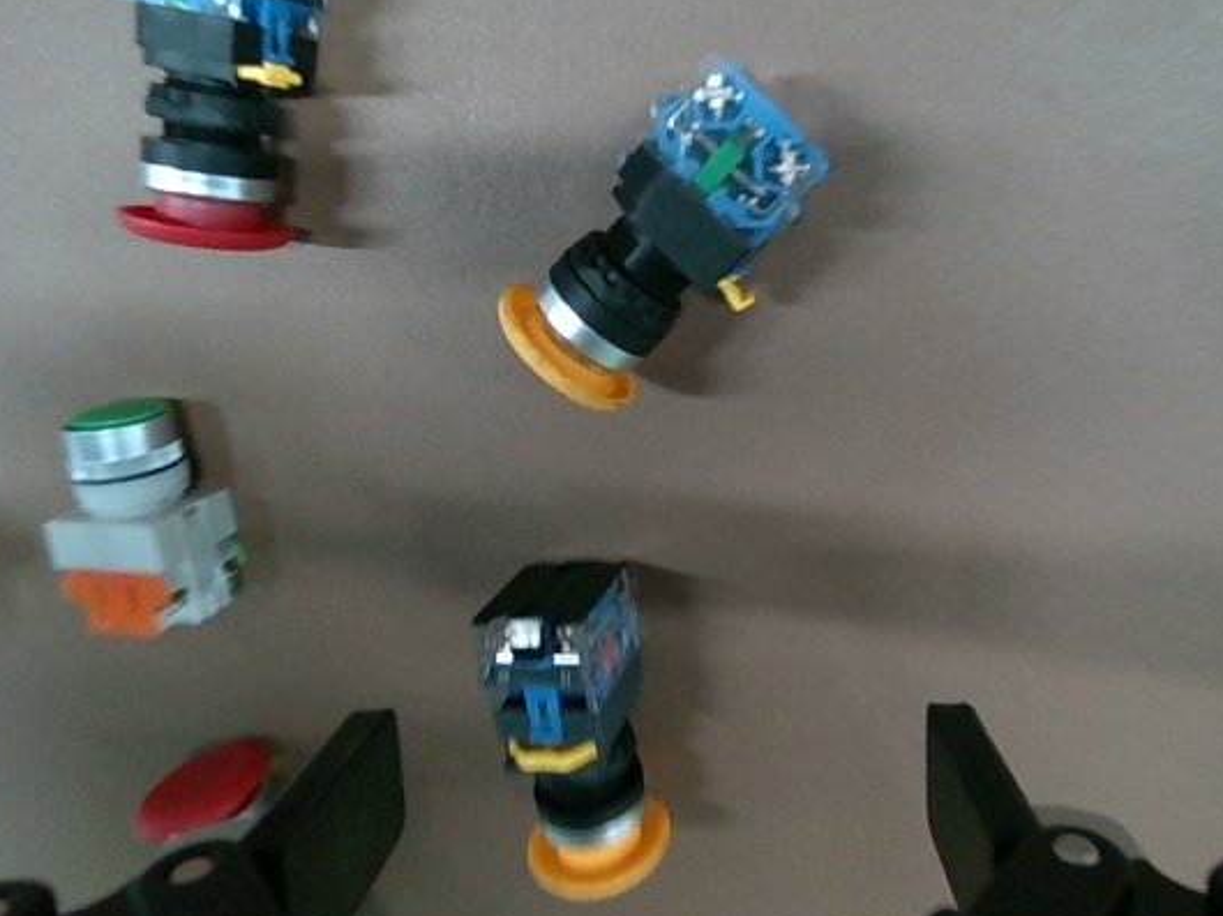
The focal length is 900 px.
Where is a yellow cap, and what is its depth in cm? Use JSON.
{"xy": [603, 388], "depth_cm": 20.1}
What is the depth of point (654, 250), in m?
0.189
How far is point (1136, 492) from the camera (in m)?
0.204
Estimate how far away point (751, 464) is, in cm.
22.5
